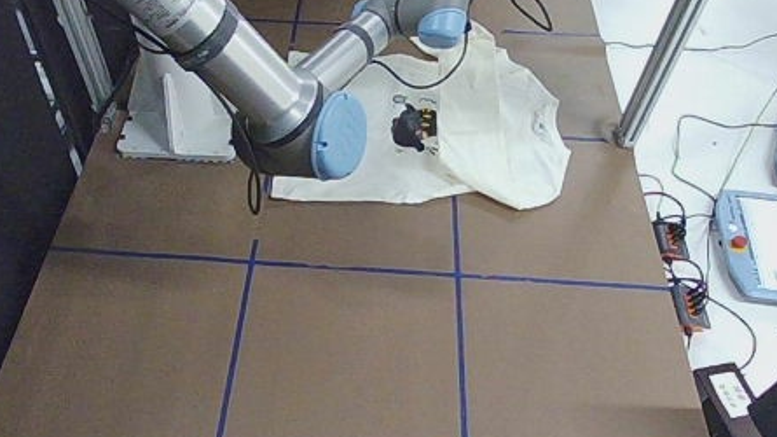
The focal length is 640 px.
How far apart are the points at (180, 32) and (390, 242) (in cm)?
68.1
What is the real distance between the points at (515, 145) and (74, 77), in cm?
96.9
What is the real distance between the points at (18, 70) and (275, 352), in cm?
69.1
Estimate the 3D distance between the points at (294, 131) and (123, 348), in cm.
55.6
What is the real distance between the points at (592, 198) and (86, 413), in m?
1.072
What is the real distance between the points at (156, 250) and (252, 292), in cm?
21.9
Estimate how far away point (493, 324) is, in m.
1.180
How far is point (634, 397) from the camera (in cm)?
109.2
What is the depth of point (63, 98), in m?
1.378
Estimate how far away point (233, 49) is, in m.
0.729
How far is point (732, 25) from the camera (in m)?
1.893
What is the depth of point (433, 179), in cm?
138.0
